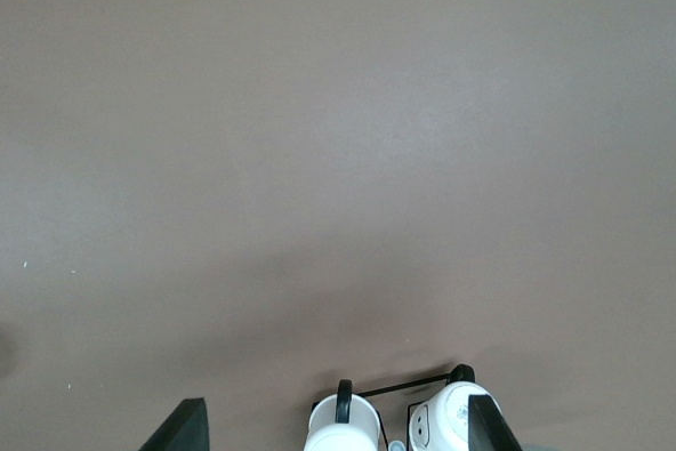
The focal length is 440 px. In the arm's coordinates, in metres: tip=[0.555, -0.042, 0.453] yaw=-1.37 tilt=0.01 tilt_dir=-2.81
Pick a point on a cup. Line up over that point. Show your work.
Cup: at (340, 447)
Where the gripper would land: (356, 243)
Error right in the image ≈ -0.019 m
Error up in the image ≈ -0.217 m
Image right, in the arm's axes = (cos(yaw), sin(yaw)) = (cos(-1.37), sin(-1.37)) = (0.199, -0.980)
Image up, in the arm's axes = (-sin(yaw), cos(yaw)) = (0.980, 0.199)
Move = error right * image right + error up * image up = -0.019 * (0.199, -0.980) + (-0.217) * (0.980, 0.199) = (-0.216, -0.025) m
Target = tip + move = (0.555, -0.042) + (-0.216, -0.025) = (0.339, -0.067) m
Length of the move = sqrt((-0.216)^2 + (-0.025)^2) = 0.217 m
Lined up before moving (within 0.02 m)? 0.217 >= 0.02, so no
